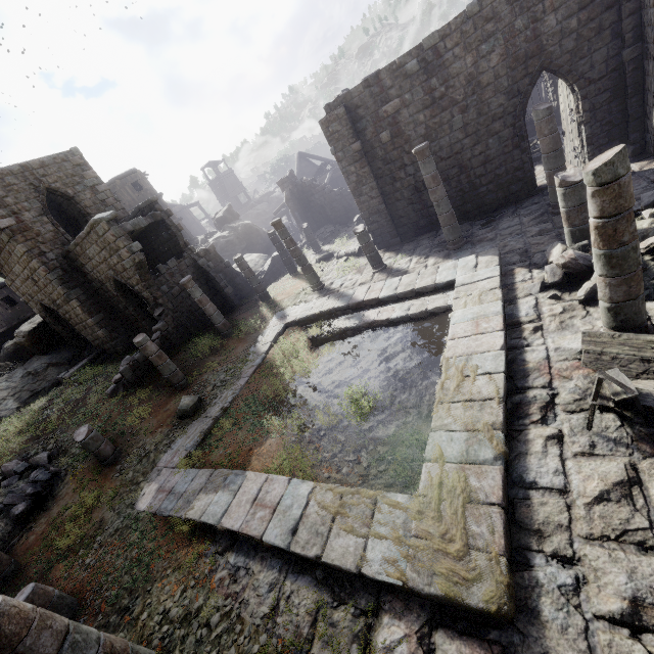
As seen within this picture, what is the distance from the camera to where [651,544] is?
3783mm

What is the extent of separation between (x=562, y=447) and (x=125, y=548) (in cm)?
958

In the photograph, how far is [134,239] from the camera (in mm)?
19172

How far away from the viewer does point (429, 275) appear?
1126 cm

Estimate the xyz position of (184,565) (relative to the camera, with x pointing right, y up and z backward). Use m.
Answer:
(-2.94, -4.92, -6.74)

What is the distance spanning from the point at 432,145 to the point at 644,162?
6.97 metres

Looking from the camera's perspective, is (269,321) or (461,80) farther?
(269,321)

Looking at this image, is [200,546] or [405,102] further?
[405,102]

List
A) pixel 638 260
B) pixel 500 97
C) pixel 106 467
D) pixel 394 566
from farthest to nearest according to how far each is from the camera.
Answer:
pixel 500 97
pixel 106 467
pixel 638 260
pixel 394 566

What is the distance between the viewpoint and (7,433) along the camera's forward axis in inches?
585

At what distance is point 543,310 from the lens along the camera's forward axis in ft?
25.0

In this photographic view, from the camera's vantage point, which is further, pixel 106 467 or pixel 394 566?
pixel 106 467

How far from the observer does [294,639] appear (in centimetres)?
476

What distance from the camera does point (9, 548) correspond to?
945 centimetres

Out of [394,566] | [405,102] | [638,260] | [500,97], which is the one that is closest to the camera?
[394,566]

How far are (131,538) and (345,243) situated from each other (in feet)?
59.7

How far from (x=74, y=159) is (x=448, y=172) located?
66.2ft

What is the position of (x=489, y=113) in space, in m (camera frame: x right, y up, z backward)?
(6.14, 8.03, -12.33)

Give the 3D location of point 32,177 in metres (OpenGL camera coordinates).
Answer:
(-15.24, 7.74, -16.91)

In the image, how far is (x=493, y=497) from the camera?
183 inches

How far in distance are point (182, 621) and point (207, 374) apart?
8955mm

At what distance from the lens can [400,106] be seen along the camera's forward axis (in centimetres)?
1308

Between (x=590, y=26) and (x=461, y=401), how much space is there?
12709 mm
